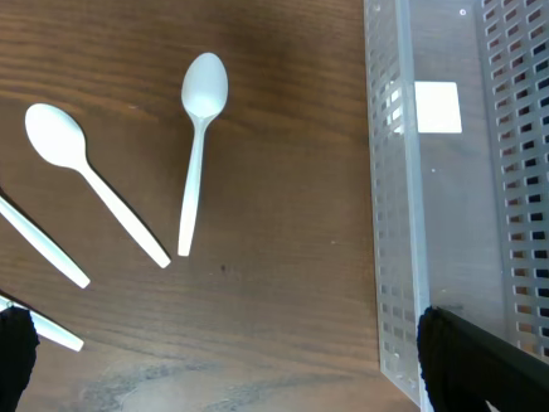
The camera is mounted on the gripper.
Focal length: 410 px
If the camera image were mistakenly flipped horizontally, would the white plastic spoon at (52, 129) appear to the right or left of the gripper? Right
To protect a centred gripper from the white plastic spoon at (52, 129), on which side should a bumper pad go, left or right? Left
